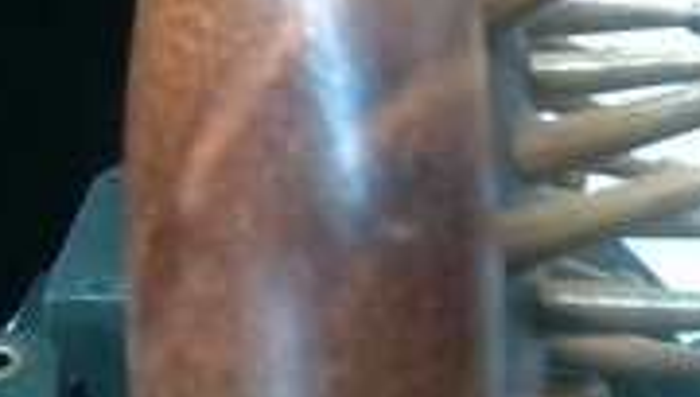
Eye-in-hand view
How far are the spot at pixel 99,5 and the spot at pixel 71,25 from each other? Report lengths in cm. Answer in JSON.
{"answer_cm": 4.8}
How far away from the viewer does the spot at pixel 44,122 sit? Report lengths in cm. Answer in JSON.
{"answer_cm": 117.0}
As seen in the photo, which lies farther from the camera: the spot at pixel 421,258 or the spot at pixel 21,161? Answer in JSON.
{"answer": "spot at pixel 21,161"}
